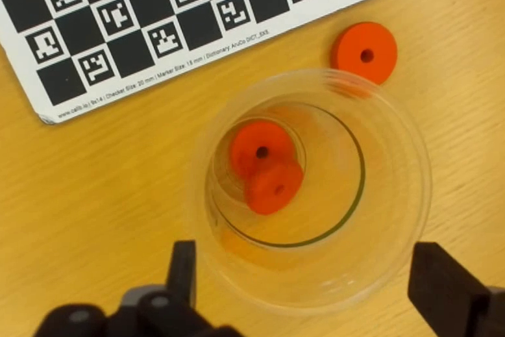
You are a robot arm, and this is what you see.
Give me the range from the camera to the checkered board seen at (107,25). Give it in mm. Looks like 252 mm.
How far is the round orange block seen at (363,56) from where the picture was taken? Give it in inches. About 10.8 in from the camera.
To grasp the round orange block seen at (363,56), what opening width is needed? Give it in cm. It measures about 3.7 cm.
